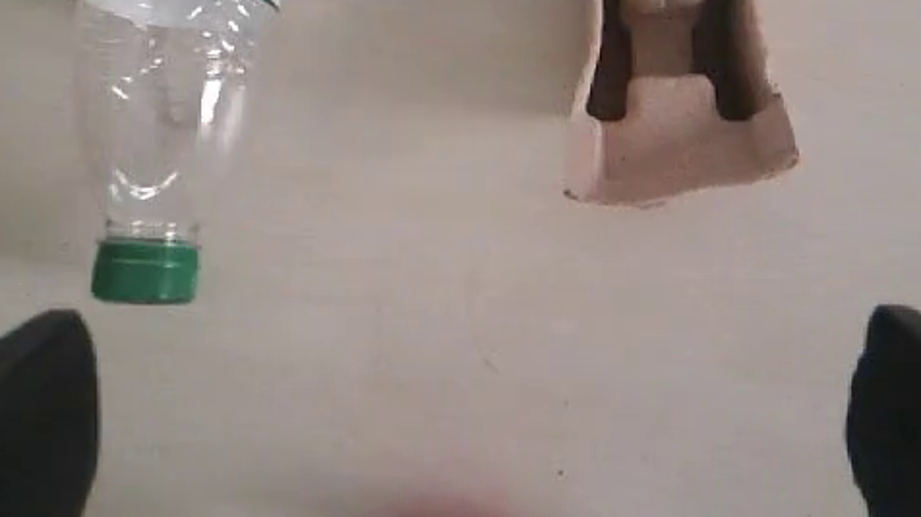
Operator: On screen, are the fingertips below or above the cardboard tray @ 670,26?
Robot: The fingertips appear below the cardboard tray @ 670,26 in the photo.
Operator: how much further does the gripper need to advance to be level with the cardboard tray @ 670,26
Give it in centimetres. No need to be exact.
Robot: 20 centimetres from the fingertips.
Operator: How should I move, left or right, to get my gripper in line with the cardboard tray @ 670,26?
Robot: Going by the photo, right.
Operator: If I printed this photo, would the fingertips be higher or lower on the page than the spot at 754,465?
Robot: In the photo, the fingertips appear higher than the spot at 754,465.
